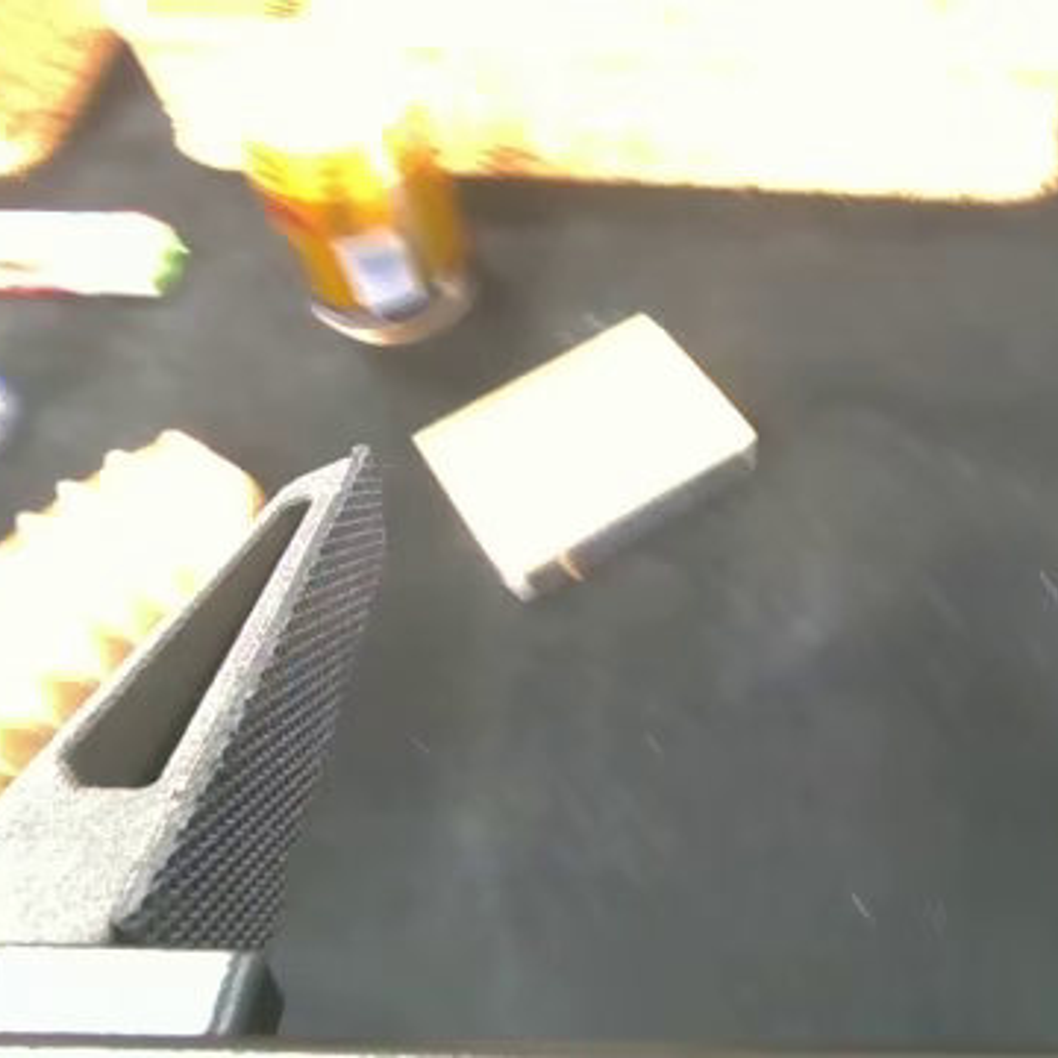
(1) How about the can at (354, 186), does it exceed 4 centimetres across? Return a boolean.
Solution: true
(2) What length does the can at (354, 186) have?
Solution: Looks like 9.0 centimetres.
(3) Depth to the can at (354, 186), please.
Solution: Estimated at 32.0 centimetres.
